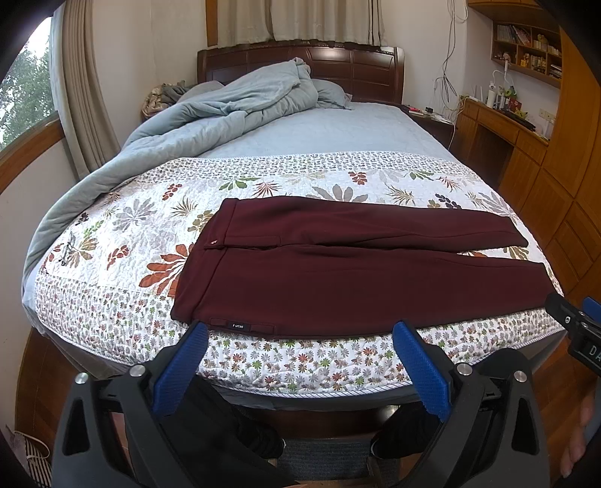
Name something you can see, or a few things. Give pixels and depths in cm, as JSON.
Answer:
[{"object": "wooden headboard", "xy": [353, 64], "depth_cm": 138.3}, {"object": "floral quilt", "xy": [124, 240], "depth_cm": 46.7}, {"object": "rumpled grey-blue duvet", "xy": [225, 109], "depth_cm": 96.5}]

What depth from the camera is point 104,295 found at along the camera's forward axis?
1.157ft

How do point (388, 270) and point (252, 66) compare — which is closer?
point (388, 270)

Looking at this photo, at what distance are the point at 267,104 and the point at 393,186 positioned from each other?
2.864 feet

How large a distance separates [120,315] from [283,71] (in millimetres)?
1579

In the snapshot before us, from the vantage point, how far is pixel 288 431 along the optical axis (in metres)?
0.562

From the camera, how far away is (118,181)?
0.638 meters

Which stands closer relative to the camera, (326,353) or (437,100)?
(326,353)

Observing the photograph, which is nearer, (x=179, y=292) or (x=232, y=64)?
(x=179, y=292)

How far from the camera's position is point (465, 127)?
156.2 centimetres

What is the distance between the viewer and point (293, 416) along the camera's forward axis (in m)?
0.594

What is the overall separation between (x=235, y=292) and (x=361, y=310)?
0.682ft

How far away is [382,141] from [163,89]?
6.327 ft

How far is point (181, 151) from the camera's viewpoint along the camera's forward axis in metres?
0.787

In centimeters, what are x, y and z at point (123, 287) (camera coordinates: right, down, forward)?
(-36.3, 6.5, 37.0)

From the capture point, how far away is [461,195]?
0.579m

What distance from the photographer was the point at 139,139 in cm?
87.3

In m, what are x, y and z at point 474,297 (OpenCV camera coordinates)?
(0.333, 0.079, 0.345)
